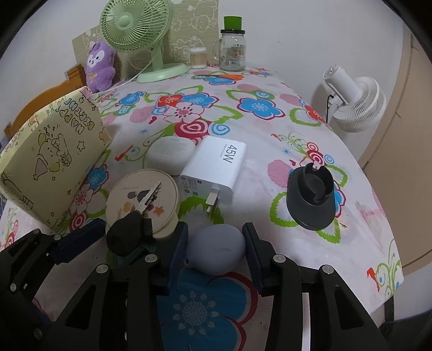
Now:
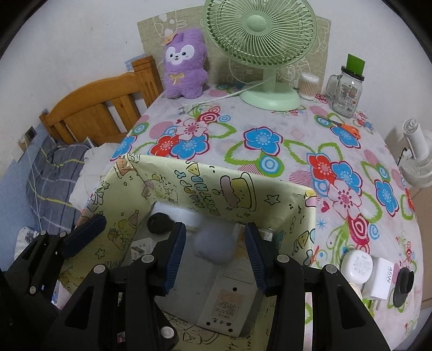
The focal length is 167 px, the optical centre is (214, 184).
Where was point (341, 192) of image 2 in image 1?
[180, 109]
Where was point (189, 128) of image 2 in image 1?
hidden
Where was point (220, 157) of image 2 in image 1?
hidden
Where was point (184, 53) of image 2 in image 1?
[97, 57]
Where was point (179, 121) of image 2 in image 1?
hidden
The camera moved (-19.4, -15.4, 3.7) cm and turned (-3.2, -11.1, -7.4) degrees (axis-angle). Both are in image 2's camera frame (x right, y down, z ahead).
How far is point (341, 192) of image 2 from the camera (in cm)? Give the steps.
In image 1: (180, 109)
Lens distortion: too large to triangulate
Depth by eye: about 21.2 cm
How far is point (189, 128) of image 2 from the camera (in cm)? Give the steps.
In image 1: hidden, so can't triangulate
Depth by eye: about 33.7 cm
